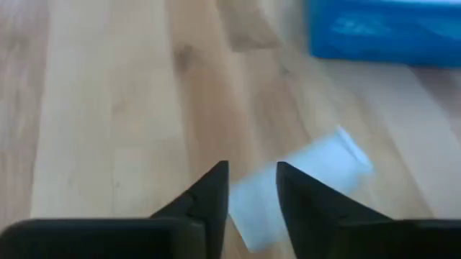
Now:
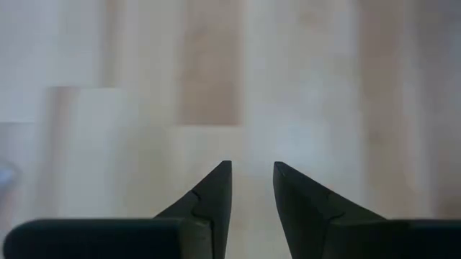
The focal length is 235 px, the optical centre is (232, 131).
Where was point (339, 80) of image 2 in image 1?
[164, 172]
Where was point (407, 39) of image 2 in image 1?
[243, 103]
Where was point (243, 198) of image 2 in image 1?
out of view
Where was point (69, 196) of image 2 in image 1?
out of view
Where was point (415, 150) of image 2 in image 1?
[279, 243]
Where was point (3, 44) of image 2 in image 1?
out of view
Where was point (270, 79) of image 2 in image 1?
[71, 193]
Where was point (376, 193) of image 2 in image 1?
out of view
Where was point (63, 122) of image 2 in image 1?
out of view
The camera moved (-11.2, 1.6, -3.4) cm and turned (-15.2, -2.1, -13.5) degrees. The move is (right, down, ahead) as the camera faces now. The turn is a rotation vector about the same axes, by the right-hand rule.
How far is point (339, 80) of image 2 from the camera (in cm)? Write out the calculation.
Same point in image 1: (164, 172)
Lens distortion: small
Corrected for the turn = (164, 172) rotated by (15.2, 2.1, 13.5) degrees = (173, 94)
Parallax in x = 173 − 339 = -166 px
Pixels from centre = 173 − 232 = -59 px
Depth = (focal length × move right − pixels from centre × move ahead) / parallax = (235 × (-11.2) − (-59) × (-3.4)) / (-166) = (-2632 − 200.6) / (-166) = -2832.6 / (-166) = 17.1 cm
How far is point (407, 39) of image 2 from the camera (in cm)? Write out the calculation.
Same point in image 1: (243, 103)
Lens distortion: small
Corrected for the turn = (243, 103) rotated by (15.2, 2.1, 13.5) degrees = (267, 41)
Parallax in x = 267 − 407 = -140 px
Pixels from centre = 267 − 232 = 35 px
Depth = (focal length × move right − pixels from centre × move ahead) / parallax = (235 × (-11.2) − 35 × (-3.4)) / (-140) = (-2632 − (-119)) / (-140) = -2513 / (-140) = 17.9 cm
